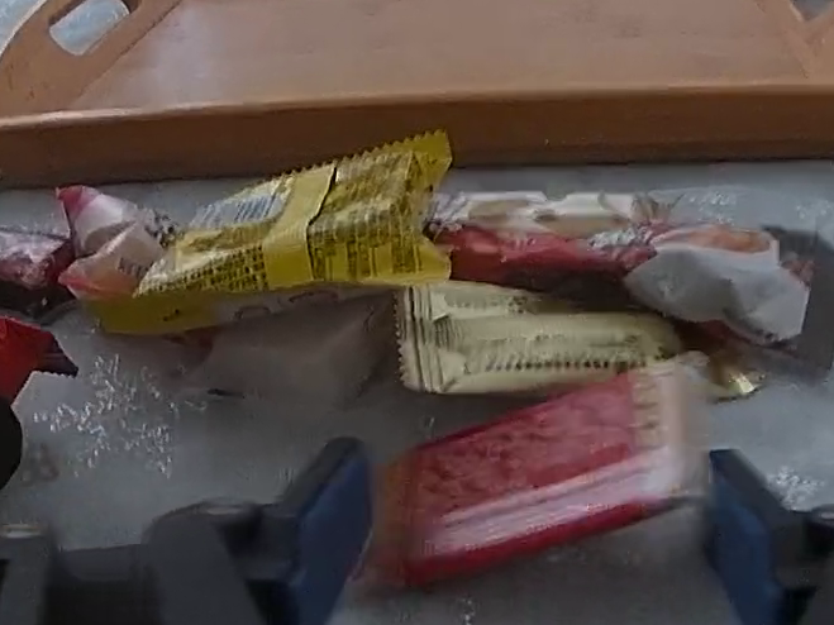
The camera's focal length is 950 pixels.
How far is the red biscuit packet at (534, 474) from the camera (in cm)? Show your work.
Physical size ≈ 2.3 cm
Edge pixels: (515, 412), (557, 544)
Apparent size = √((557 − 515)² + (544 − 412)²) = 139 px
Depth = focal length × physical size ÷ apparent size = 950 × 2.3 ÷ 139 = 15.7 cm
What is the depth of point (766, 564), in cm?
9.4
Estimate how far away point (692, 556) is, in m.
0.15
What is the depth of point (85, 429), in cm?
19.2
